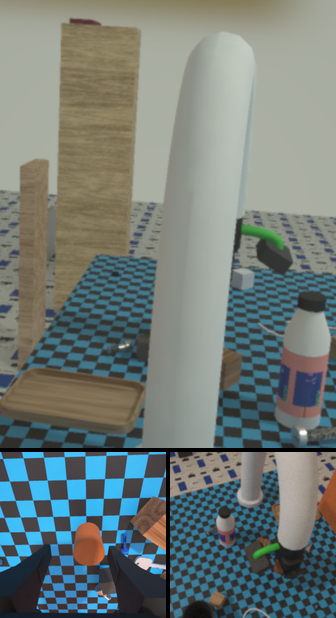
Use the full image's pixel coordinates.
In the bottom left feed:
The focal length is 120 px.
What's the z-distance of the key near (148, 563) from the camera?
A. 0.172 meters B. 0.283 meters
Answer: A
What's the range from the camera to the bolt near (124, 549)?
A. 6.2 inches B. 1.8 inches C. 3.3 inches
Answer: A
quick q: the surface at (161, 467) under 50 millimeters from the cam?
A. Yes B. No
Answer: B
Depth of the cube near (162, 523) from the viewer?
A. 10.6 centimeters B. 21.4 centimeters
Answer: A
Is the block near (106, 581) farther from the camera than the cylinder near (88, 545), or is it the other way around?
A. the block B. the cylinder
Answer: A
